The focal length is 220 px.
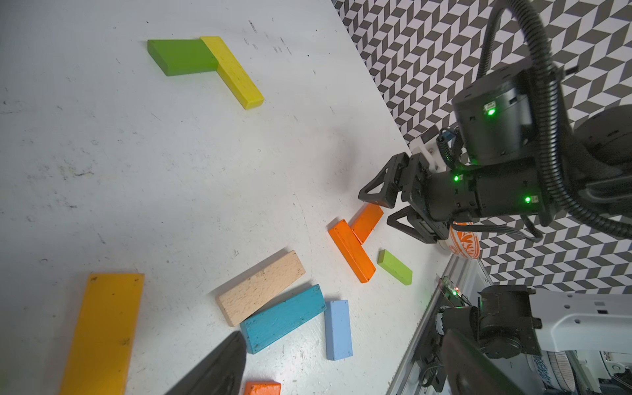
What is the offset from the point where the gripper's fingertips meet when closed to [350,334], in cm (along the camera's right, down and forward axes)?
(2.1, 9.4, 17.7)

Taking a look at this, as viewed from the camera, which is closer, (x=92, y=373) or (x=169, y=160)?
(x=92, y=373)

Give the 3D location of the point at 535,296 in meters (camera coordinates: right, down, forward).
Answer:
(0.271, 0.109, 0.294)

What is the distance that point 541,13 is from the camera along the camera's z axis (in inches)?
16.14

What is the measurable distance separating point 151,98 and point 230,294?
204 mm

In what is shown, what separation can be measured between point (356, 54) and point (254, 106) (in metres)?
0.396

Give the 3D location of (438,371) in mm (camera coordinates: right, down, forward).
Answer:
(163, 236, 342)

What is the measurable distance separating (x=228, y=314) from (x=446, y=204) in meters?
0.245

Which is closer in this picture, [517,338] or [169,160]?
[169,160]

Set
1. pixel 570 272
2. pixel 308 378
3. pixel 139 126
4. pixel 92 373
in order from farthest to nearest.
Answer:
pixel 570 272 → pixel 308 378 → pixel 139 126 → pixel 92 373

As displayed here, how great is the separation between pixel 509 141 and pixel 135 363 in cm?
32.9

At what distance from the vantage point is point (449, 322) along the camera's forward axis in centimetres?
36.3

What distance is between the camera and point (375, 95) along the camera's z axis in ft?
1.831

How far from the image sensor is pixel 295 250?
0.909ft

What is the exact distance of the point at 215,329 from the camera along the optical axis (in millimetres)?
200

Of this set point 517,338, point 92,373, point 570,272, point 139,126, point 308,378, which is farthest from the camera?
point 570,272

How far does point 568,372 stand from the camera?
0.529 metres

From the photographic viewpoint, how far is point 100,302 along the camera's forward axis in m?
0.152

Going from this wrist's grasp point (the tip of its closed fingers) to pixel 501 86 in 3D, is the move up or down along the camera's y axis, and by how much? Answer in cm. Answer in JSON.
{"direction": "up", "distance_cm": 13.6}

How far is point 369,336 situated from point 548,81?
0.308m

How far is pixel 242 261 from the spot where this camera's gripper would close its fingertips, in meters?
0.168

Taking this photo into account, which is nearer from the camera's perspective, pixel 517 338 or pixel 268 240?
pixel 268 240

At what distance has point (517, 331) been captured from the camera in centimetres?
28.1

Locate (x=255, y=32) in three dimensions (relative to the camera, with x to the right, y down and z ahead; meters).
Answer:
(-0.125, -0.269, 0.358)

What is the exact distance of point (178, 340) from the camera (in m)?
0.181

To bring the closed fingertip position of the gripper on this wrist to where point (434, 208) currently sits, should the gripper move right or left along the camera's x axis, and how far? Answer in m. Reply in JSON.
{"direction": "right", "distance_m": 0.118}

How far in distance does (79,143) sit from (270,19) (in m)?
0.355
